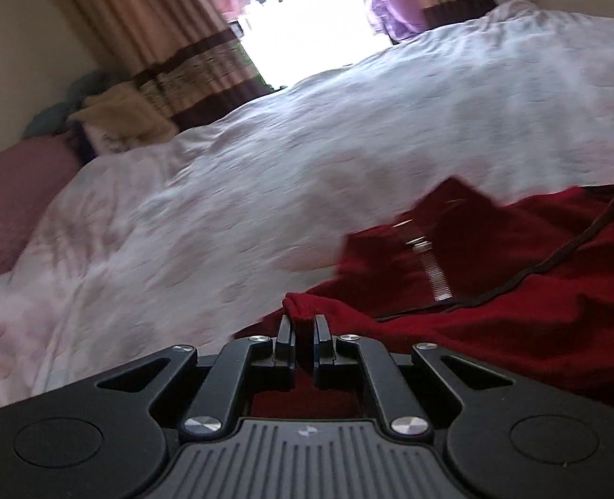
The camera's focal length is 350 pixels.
[request] Distance from camera to pixel 354,445: does it exceed 76mm? Format: JSON
[reply] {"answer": false}
[request] What's the camera's distance to pixel 428,18 in mm? Format: JSON
[reply] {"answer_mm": 1636}
[request] What depth would a depth sensor at the camera report for pixel 168,125 in mm? Format: JSON
[reply] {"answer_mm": 1620}
[request] Nearer to camera: pixel 194,126, or pixel 594,86? Format: JSON
[reply] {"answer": "pixel 594,86"}
[request] Tell me the distance between the camera and pixel 396,147. (Unit: mm) Format: JSON
[reply] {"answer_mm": 534}
